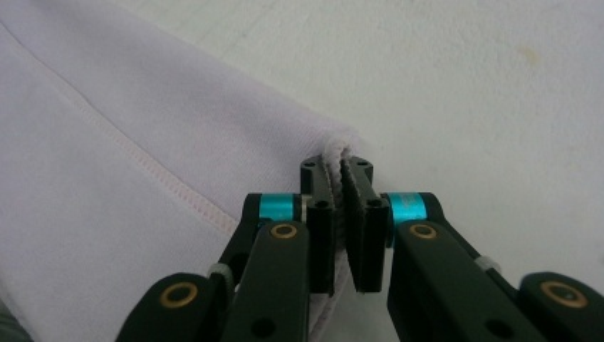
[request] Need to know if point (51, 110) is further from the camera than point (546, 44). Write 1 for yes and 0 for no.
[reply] 1
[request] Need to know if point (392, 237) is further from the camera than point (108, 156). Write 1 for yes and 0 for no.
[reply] 0
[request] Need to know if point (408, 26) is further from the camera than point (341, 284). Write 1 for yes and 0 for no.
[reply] 1
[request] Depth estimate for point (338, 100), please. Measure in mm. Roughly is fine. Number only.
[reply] 136
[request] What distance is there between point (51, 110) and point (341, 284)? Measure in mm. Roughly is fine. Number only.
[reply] 175
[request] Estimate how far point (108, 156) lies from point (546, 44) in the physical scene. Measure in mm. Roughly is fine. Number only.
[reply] 192
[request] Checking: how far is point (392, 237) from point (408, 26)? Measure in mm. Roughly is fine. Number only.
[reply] 116
